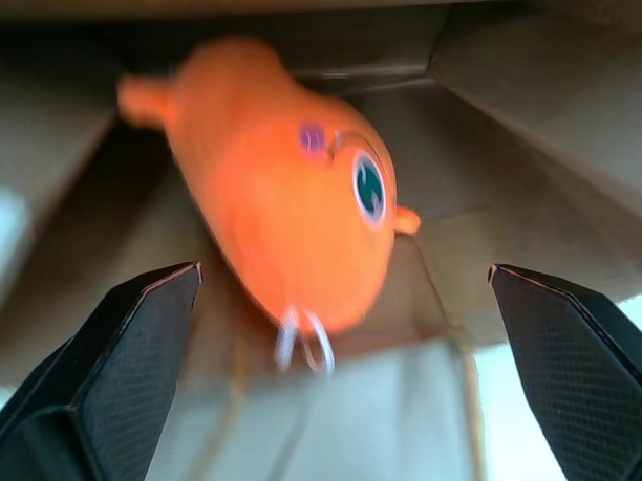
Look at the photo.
Where in the image do you see an orange plush toy, and how far from the camera (in metres)?
[287, 214], 0.119m
distance from camera to the spot at pixel [393, 461]?
About 0.132m.
